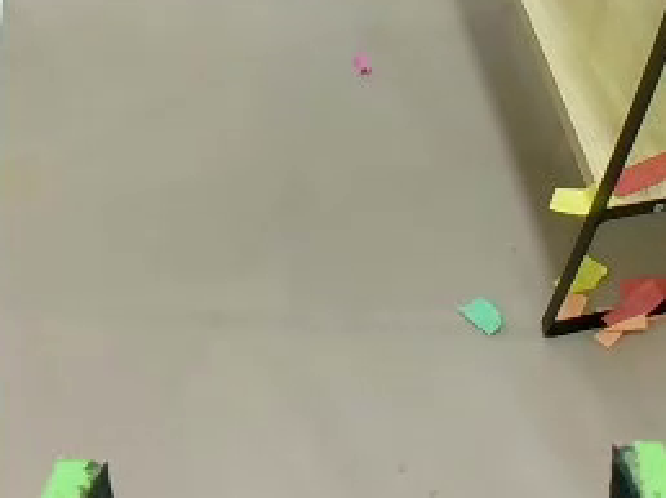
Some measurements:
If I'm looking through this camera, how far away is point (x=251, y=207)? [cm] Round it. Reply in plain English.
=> Measured from the camera, point (x=251, y=207) is 70 cm away.
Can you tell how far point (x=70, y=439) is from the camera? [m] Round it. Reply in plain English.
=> From the lens, point (x=70, y=439) is about 0.61 m away.
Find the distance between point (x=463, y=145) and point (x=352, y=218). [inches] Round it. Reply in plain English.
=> Point (x=463, y=145) and point (x=352, y=218) sit about 4 in from each other.
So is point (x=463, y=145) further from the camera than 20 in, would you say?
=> Yes.
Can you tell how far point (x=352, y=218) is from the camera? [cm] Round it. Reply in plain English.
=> Point (x=352, y=218) has a depth from the camera of 69 cm.
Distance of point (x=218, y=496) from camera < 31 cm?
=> No.
